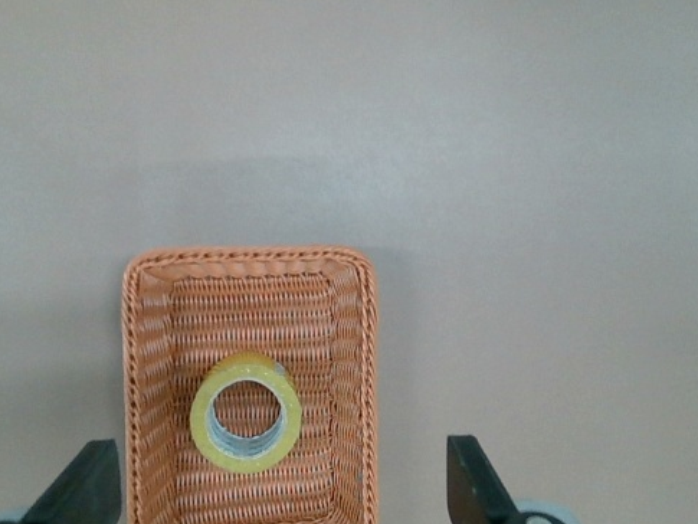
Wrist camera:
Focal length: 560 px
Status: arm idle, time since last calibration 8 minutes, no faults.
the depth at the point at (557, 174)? ~629mm
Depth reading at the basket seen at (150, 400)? ~552mm
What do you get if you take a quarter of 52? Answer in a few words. You get thirteen.
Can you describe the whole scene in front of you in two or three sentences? I see a rectangular orange-brown woven basket on a plain grey surface, with a roll of yellowish tape lying inside it. Two dark gripper fingers are visible at the bottom edge of the view. The rest of the surface is bare.
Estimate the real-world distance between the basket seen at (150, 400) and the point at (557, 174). ~498mm
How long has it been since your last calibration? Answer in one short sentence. It has been 8 minutes since my last calibration.
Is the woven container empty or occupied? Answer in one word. Occupied
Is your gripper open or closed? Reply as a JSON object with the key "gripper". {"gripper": "open"}
